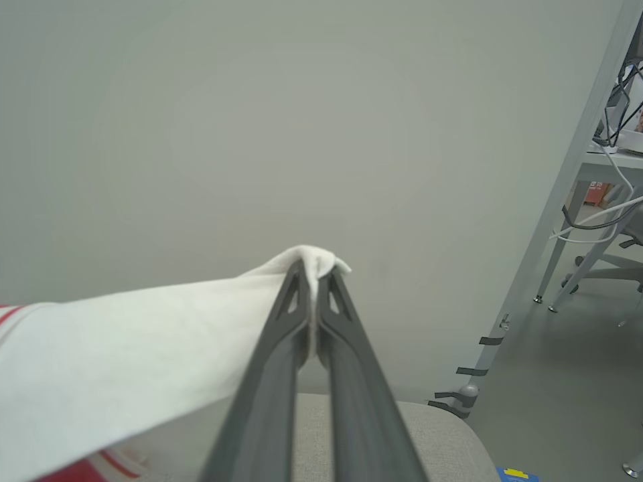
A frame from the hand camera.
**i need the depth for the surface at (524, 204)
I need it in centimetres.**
55.8 cm.

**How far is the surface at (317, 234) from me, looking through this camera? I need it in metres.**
0.600 m.

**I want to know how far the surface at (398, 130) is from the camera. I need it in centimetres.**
51.4 cm.

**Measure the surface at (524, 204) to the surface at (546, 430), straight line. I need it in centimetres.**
81.2 cm.

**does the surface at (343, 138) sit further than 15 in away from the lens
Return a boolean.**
True

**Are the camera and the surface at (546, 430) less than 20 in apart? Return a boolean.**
False

